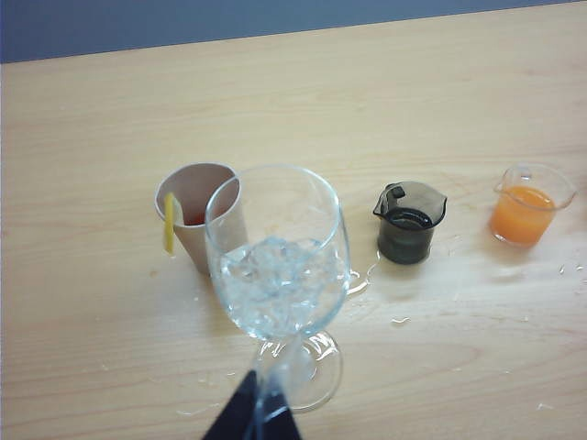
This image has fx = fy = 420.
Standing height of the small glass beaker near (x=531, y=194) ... 0.05 m.
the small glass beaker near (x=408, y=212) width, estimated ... 0.05 m.
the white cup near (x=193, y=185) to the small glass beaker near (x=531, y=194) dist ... 0.32 m.
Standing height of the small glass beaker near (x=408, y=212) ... 0.06 m.
